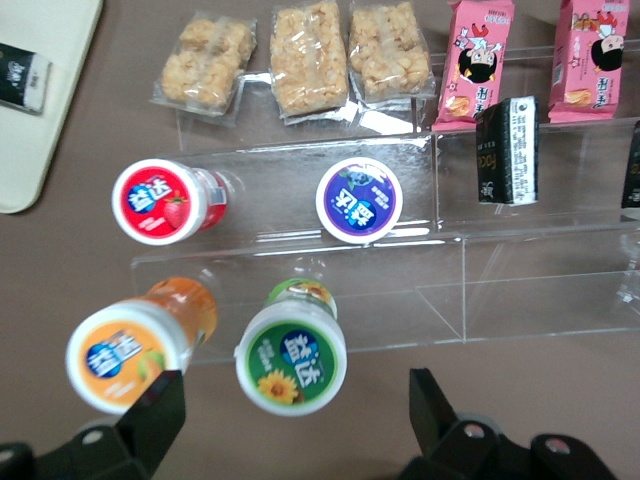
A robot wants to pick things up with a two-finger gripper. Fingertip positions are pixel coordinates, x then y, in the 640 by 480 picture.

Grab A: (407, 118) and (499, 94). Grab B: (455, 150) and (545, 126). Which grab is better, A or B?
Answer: B

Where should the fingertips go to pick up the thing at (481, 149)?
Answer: [[458, 164], [544, 148]]

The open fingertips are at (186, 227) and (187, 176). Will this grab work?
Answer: No

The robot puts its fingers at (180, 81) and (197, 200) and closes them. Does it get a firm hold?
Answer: No

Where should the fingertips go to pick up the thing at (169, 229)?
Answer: [[170, 148], [177, 254]]

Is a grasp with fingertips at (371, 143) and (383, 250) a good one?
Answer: Yes

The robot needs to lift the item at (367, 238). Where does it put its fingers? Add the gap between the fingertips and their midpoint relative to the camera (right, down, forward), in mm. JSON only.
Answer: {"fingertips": [[308, 179], [400, 224]], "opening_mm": 72, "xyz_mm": [21, -27, 271]}

